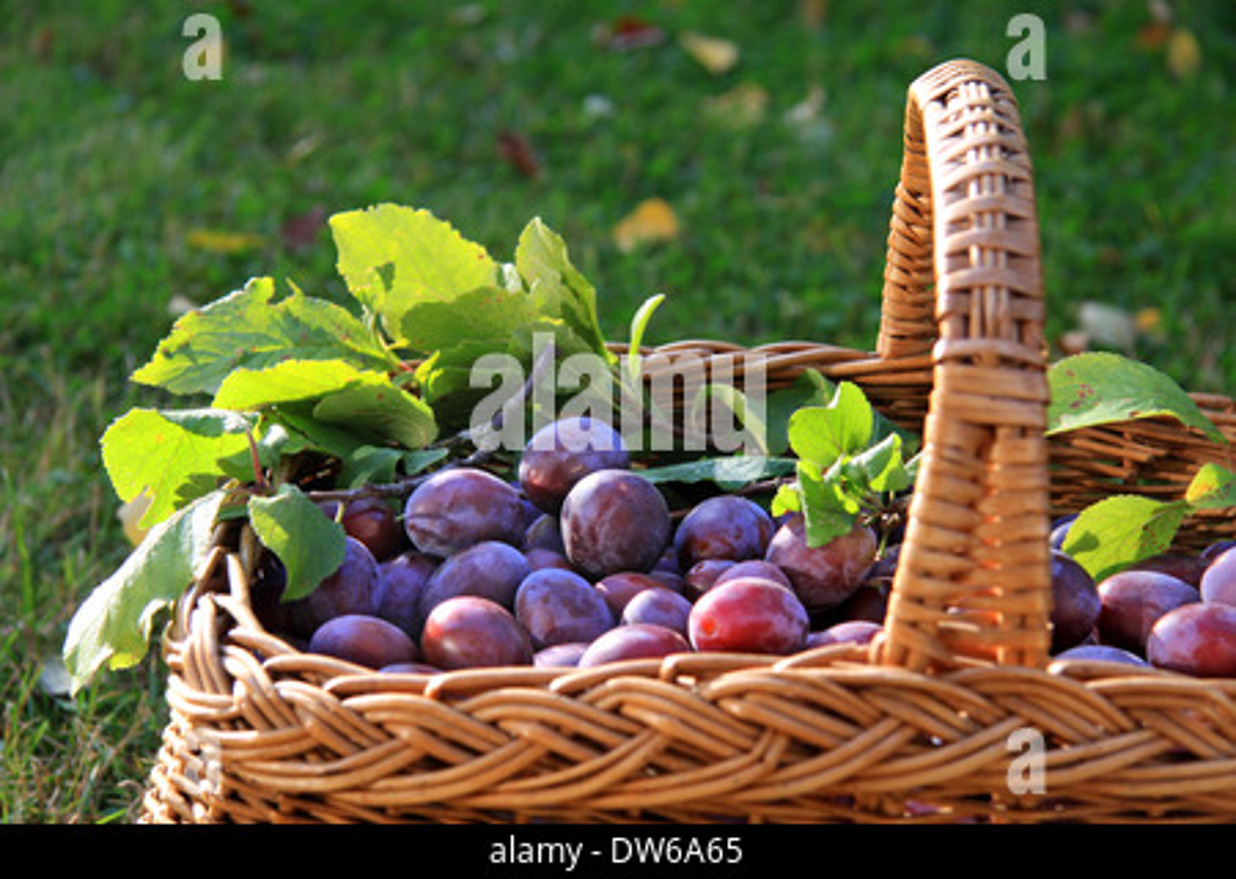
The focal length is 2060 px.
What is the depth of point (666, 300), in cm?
123.1
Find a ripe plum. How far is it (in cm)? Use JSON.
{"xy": [748, 619], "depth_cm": 66.2}
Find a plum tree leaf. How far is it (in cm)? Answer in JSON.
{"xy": [256, 339], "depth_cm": 78.7}
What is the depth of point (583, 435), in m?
0.761
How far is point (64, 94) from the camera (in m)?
1.412
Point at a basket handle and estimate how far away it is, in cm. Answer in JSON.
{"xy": [973, 380], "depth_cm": 59.8}
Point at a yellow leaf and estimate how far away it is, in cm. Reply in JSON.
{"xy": [223, 240], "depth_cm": 123.0}
